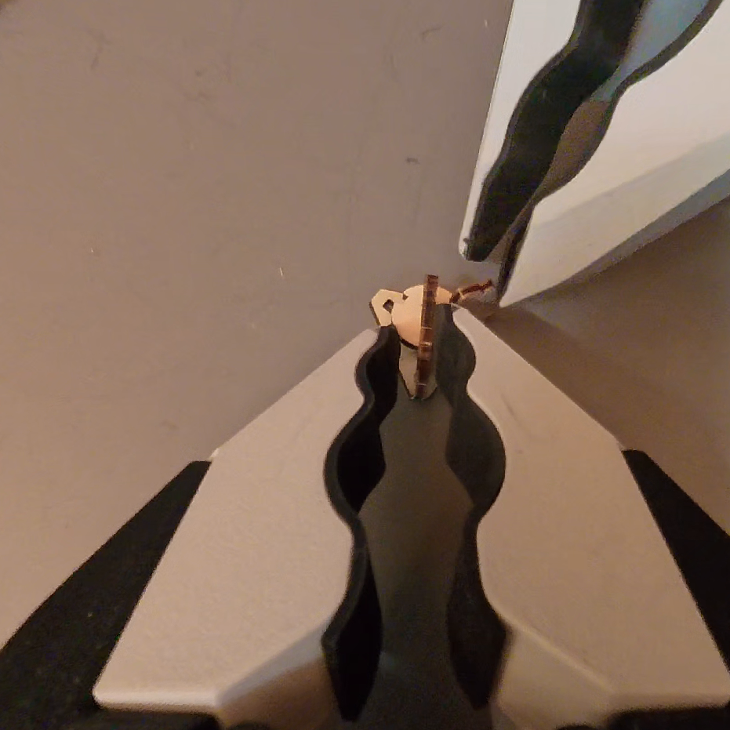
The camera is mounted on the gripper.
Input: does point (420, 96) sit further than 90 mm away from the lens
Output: yes
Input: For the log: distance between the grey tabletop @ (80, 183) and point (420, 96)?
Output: around 94 mm
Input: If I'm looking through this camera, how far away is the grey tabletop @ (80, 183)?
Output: around 160 mm
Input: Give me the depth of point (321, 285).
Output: around 162 mm
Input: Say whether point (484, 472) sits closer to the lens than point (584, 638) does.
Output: no
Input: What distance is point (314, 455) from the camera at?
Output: around 97 mm
